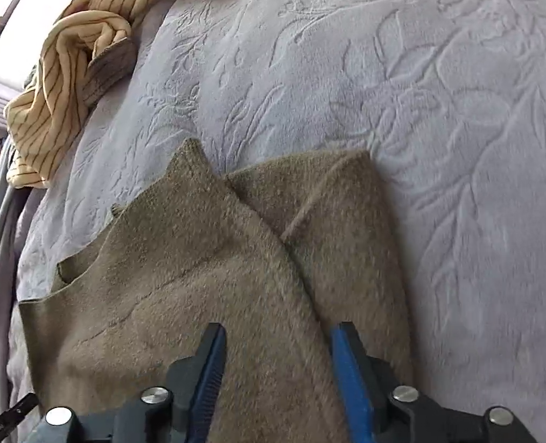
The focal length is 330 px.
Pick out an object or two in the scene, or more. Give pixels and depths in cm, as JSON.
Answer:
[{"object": "pale lilac blanket", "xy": [502, 151], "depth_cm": 11.0}]

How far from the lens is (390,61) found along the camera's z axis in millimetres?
151

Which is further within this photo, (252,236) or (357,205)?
(252,236)

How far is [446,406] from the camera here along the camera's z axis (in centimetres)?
10.4

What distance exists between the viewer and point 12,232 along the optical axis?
55.4 cm

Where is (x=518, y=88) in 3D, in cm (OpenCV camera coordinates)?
(10.5, -6.1, 10.6)

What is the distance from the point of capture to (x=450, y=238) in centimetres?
12.1

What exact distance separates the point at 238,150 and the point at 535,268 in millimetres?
178

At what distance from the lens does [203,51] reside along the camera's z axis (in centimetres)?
26.5

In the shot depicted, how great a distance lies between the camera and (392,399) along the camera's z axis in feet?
0.235

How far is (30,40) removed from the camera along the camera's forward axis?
1.262 metres

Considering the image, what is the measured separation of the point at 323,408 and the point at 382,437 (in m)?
0.075

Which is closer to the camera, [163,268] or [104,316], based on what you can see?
[163,268]

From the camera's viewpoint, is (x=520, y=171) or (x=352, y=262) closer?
(x=520, y=171)

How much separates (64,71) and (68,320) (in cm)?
33.9

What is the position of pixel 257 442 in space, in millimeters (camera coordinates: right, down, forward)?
(-8, 111, 140)

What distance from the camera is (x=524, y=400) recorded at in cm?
8.4

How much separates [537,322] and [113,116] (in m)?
0.410
